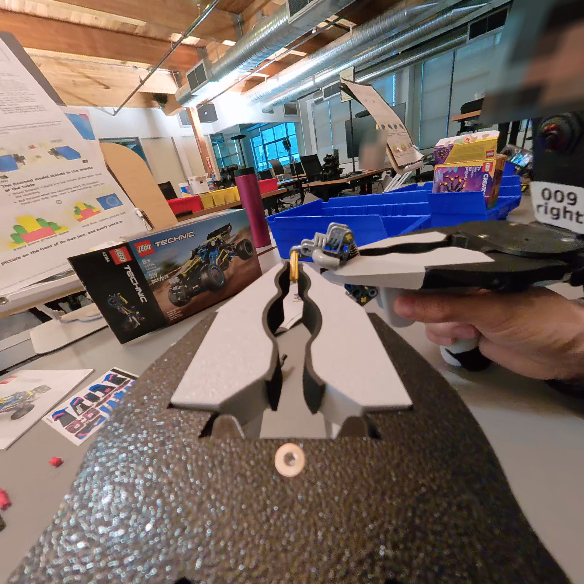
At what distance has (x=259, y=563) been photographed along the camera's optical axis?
3.8 centimetres

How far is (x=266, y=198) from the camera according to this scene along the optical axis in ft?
7.680

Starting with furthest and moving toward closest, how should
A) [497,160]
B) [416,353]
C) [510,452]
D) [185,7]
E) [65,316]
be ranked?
[185,7] → [497,160] → [65,316] → [510,452] → [416,353]

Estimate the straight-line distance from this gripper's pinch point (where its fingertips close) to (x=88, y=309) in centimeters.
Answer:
56.3

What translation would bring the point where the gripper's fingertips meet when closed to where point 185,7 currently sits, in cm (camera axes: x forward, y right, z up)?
(352.8, -160.6, 426.0)

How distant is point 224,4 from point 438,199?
5559 millimetres

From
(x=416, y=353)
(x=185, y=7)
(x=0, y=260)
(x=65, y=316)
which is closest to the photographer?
(x=416, y=353)

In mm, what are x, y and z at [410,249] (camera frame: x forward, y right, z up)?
(185, 89, 32)

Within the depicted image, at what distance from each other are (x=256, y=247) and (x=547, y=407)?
66.9 cm

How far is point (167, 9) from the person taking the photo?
3555mm

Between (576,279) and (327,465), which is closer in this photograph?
(327,465)

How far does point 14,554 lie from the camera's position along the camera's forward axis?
6.26 inches

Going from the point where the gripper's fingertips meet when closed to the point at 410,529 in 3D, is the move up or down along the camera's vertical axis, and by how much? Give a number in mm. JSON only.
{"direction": "down", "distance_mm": 54}

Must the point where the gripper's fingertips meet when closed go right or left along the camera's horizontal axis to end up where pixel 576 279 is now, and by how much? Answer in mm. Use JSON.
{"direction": "right", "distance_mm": 193}

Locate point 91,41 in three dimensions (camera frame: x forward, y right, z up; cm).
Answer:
(391.3, -319.9, 399.5)

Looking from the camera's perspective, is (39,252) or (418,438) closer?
(418,438)

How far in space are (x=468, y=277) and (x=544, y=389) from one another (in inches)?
5.45

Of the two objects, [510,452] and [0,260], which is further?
[0,260]

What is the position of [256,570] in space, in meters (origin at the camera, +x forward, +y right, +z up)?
(0.037, -0.005, -0.043)

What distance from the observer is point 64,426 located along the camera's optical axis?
249 mm

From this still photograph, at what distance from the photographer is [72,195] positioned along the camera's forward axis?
15.67 inches

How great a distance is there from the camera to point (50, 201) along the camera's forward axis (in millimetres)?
381

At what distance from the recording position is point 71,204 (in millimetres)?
395

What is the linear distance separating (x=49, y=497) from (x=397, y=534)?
0.906 ft

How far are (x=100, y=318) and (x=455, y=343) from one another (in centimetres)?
56.0

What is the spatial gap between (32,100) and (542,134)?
0.673 meters

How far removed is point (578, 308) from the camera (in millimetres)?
153
